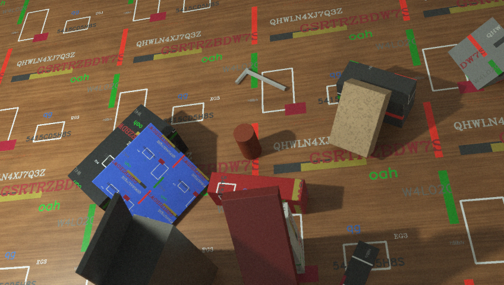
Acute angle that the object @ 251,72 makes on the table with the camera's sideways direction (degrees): 37
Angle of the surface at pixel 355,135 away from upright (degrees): 41
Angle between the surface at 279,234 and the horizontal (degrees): 57
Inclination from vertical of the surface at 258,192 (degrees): 58
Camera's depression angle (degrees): 57
